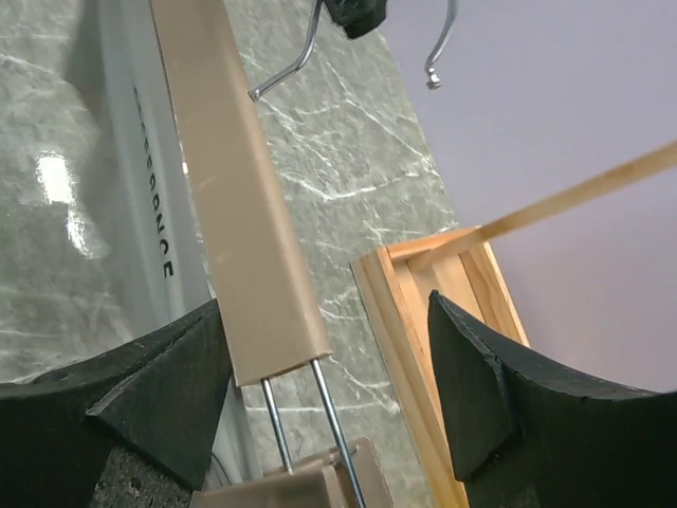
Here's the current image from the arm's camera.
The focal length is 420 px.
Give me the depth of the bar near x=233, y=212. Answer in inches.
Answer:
5.3 in
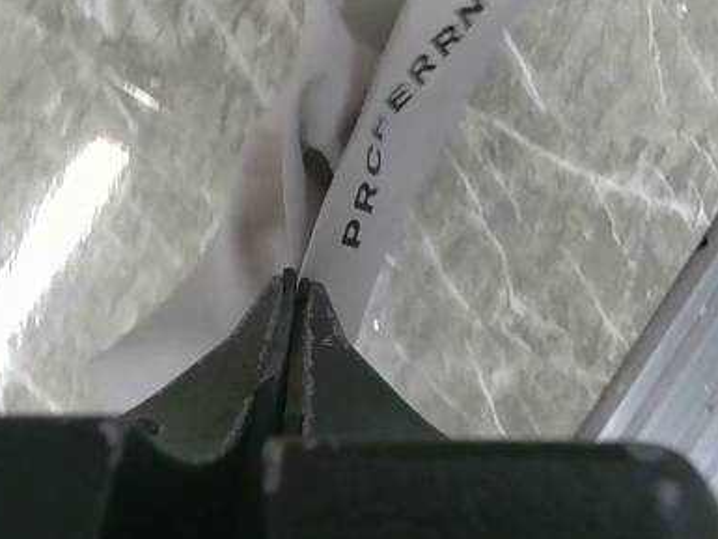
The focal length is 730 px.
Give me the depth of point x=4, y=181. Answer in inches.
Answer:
11.6 in
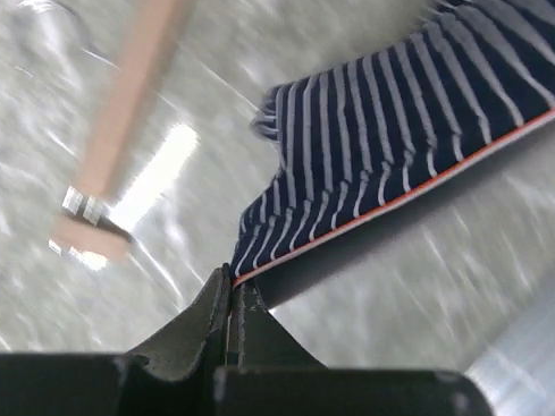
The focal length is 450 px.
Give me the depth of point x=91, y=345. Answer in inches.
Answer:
13.9 in
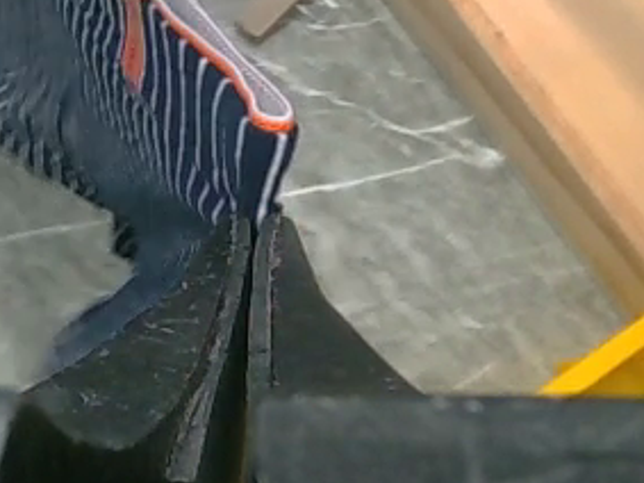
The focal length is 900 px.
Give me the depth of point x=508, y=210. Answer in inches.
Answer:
21.6 in
